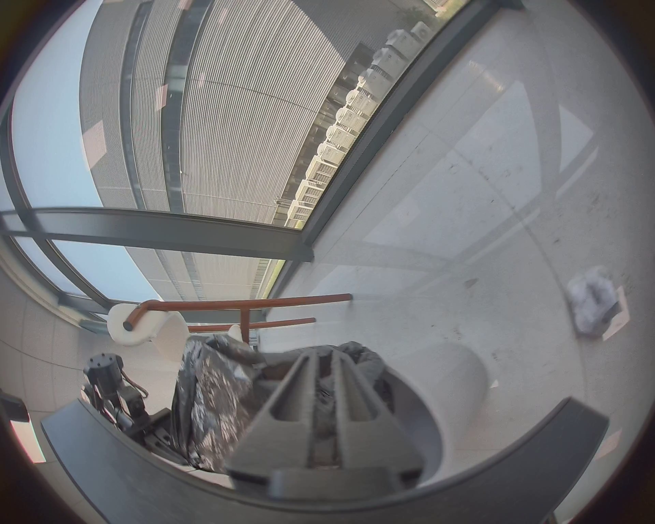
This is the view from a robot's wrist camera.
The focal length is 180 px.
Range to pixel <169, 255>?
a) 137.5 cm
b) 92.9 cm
b)
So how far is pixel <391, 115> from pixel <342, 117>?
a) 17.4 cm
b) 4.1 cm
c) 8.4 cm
a)
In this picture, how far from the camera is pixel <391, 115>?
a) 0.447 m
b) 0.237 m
a)
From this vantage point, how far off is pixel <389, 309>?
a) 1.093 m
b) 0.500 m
b)
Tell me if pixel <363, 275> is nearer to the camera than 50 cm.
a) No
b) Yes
a)
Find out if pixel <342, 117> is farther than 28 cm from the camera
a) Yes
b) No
a)
